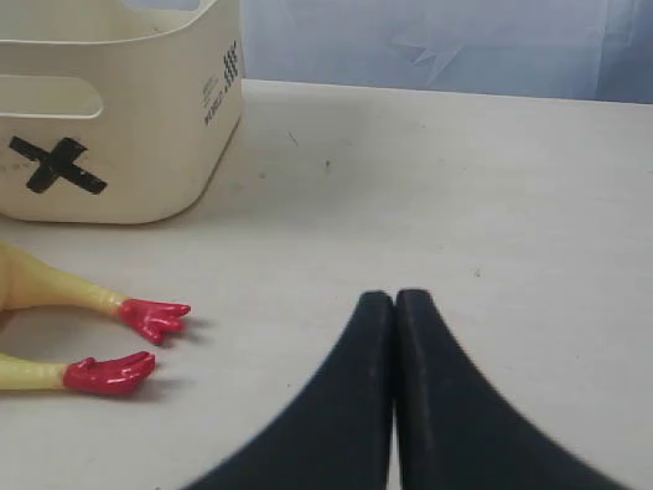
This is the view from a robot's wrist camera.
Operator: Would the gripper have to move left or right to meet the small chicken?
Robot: Left, I think.
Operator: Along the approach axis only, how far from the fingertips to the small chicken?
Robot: 0.220m forward.
